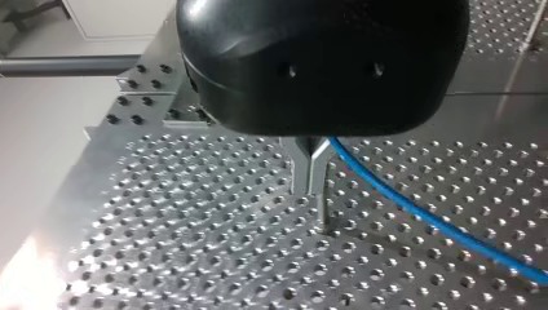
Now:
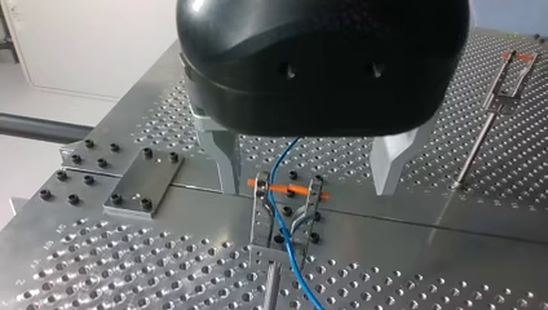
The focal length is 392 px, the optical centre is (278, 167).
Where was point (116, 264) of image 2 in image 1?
[183, 168]
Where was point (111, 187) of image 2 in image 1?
[167, 104]
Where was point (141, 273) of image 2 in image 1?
[206, 173]
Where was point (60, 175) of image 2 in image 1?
[120, 100]
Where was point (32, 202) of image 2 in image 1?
[102, 126]
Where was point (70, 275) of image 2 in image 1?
[144, 182]
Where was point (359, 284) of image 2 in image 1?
[418, 159]
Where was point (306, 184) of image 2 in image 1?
hidden
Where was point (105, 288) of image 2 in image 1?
[177, 189]
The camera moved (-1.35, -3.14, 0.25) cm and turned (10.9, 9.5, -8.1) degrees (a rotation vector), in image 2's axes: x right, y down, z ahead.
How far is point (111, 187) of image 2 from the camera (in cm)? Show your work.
Match in image 1: (167, 104)
Lens distortion: small
Without the rotation = (167, 104) rotated by (-10.9, -9.5, 8.1) degrees = (101, 157)
Shift in y = 157 − 187 = -30 px
Pixels from centre = 157 − 167 = -10 px
Depth = (focal length × move down − pixels from centre × move ahead) / shift = (392 × (-3.14) − (-10) × 0.25) / (-30) = (-1230.88 − (-2.5)) / (-30) = -1228.38 / (-30) = 40.9 cm
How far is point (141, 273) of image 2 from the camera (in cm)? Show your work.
Match in image 1: (206, 173)
Lens distortion: small
Without the rotation = (206, 173) rotated by (-10.9, -9.5, 8.1) degrees = (128, 235)
Shift in y = 235 − 273 = -38 px
Pixels from centre = 235 − 167 = 68 px
Depth = (focal length × move down − pixels from centre × move ahead) / shift = (392 × (-3.14) − 68 × 0.25) / (-38) = (-1230.88 − 17) / (-38) = -1247.88 / (-38) = 32.8 cm
